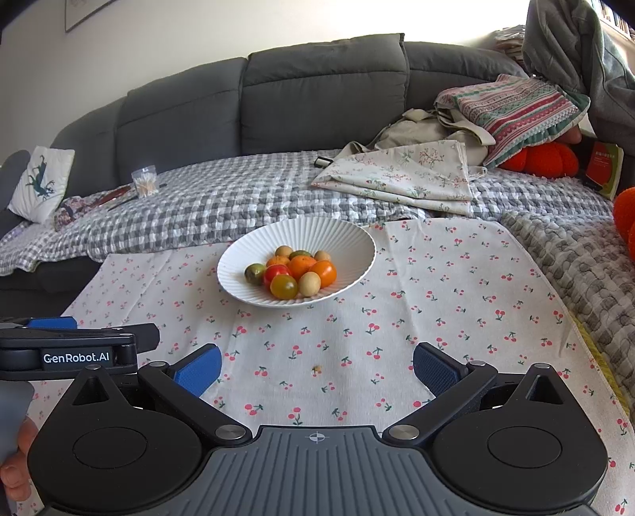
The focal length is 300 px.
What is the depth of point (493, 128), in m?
0.534
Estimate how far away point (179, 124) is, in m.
0.917
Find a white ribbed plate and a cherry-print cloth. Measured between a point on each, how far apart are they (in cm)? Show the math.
White ribbed plate: pixel (349, 246), depth ≈ 42.0 cm
Cherry-print cloth: pixel (457, 285), depth ≈ 35.5 cm
Gap across the image ≈ 14.6 cm
Depth gap = 42.0 - 35.5 = 6.5 cm
Distance = sqrt(gap across the image^2 + depth gap^2) = sqrt(14.6^2 + 6.5^2) = 16.0 cm
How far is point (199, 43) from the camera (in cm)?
92.7
